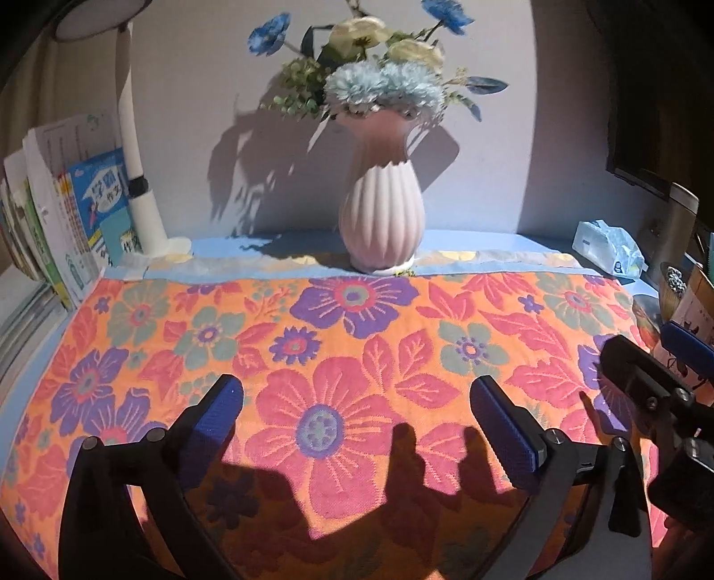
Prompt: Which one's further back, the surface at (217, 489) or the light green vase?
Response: The camera can't see the light green vase from here.

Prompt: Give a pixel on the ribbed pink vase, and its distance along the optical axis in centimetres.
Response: (382, 223), 25.0 cm

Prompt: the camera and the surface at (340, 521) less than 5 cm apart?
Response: No.

